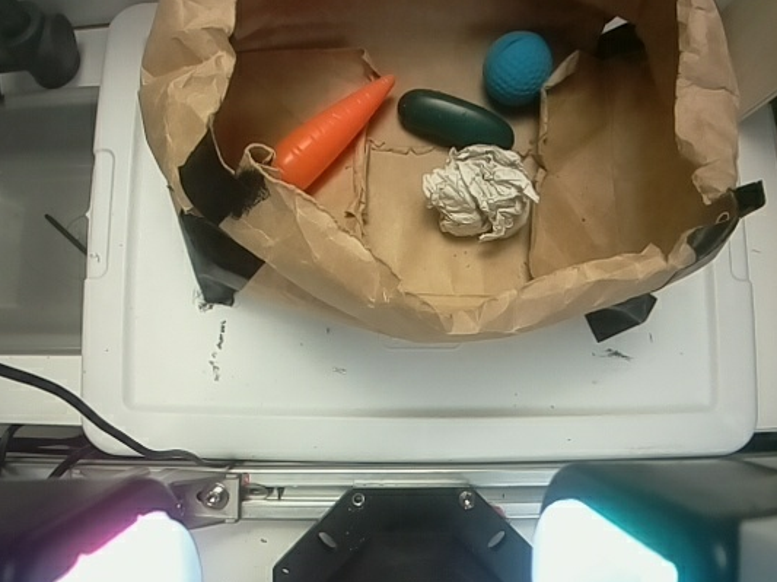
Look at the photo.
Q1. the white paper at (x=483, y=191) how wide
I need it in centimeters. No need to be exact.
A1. Around 5 centimeters.

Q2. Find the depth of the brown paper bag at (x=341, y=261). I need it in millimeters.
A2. Around 162 millimeters.

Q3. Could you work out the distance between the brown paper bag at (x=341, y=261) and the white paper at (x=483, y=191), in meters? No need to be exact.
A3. Around 0.13 meters.

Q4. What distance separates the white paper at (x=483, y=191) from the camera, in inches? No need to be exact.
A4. Around 10 inches.

